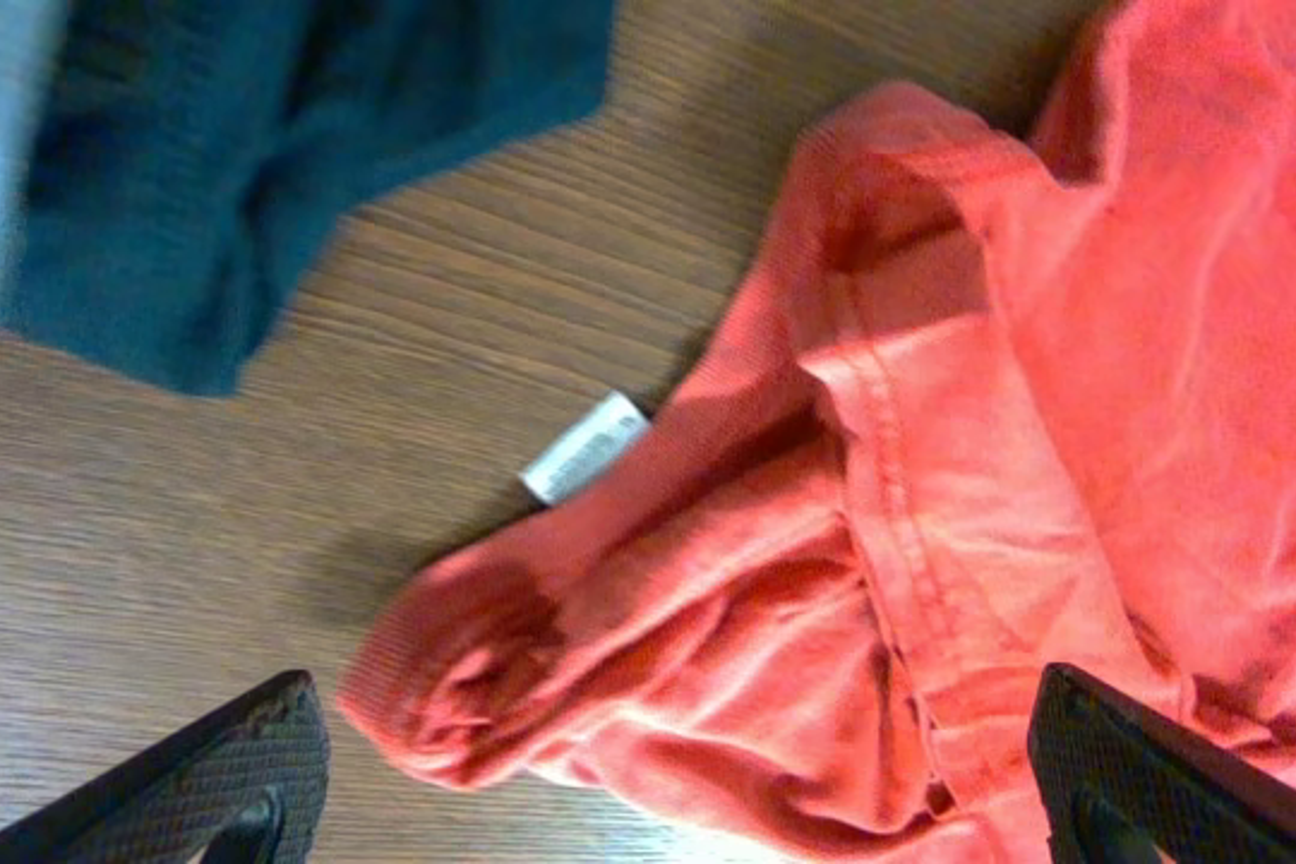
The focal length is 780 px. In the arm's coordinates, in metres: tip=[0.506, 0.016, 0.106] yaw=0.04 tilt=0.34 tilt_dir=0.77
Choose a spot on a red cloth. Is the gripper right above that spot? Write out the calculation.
Red cloth: at (946, 447)
Where the gripper would land: (572, 469)
Gap right in the image ≈ 0.080 m
Gap up in the image ≈ 0.012 m
Image right, in the arm's axes = (cos(yaw), sin(yaw)) = (cos(0.04), sin(0.04)) = (0.999, 0.040)
Image up, in the arm's axes = (-sin(yaw), cos(yaw)) = (-0.040, 0.999)
Move = gap right × image right + gap up × image up = 0.080 × (0.999, 0.040) + 0.012 × (-0.040, 0.999) = (0.079, 0.015) m
Goal = tip + move = (0.506, 0.016) + (0.079, 0.015) = (0.585, 0.031) m
Length of the move = √(0.079² + 0.015²) = 0.080 m
Lined up (within 0.02 m)? 0.080 ≥ 0.02, so no
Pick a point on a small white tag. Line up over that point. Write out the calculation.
Small white tag: at (594, 442)
Where the gripper would land: (572, 469)
Gap right in the image ≈ 0.006 m
Gap up in the image ≈ 0.006 m
Image right, in the arm's axes = (cos(yaw), sin(yaw)) = (cos(0.04), sin(0.04)) = (0.999, 0.040)
Image up, in the arm's axes = (-sin(yaw), cos(yaw)) = (-0.040, 0.999)
Move = gap right × image right + gap up × image up = 0.006 × (0.999, 0.040) + 0.006 × (-0.040, 0.999) = (0.006, 0.006) m
Goal = tip + move = (0.506, 0.016) + (0.006, 0.006) = (0.512, 0.022) m
Length of the move = √(0.006² + 0.006²) = 0.008 m
Lined up before moving (within 0.02 m)? 0.008 < 0.02, so yes
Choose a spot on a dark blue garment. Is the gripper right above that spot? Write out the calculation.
Dark blue garment: at (246, 111)
Where the gripper would land: (572, 469)
Gap right in the image ≈ -0.058 m
Gap up in the image ≈ 0.077 m
Image right, in the arm's axes = (cos(yaw), sin(yaw)) = (cos(0.04), sin(0.04)) = (0.999, 0.040)
Image up, in the arm's axes = (-sin(yaw), cos(yaw)) = (-0.040, 0.999)
Move = gap right × image right + gap up × image up = -0.058 × (0.999, 0.040) + 0.077 × (-0.040, 0.999) = (-0.061, 0.075) m
Goal = tip + move = (0.506, 0.016) + (-0.061, 0.075) = (0.445, 0.091) m
Length of the move = √((-0.061)² + 0.075²) = 0.097 m
Lined up (within 0.02 m)? 0.097 ≥ 0.02, so no
